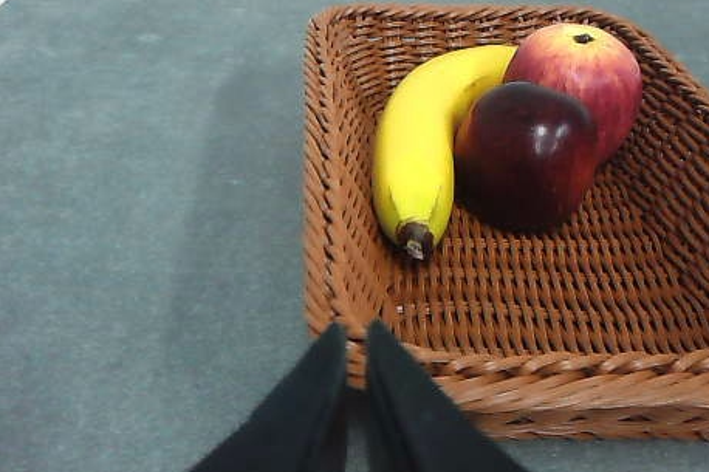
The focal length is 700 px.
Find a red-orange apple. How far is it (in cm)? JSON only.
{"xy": [581, 61], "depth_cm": 33.9}
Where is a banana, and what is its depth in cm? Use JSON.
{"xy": [429, 102], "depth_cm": 34.4}
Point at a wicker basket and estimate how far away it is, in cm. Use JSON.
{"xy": [677, 311], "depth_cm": 28.8}
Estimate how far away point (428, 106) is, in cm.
34.1
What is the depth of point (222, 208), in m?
0.35
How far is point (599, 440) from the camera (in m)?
0.24
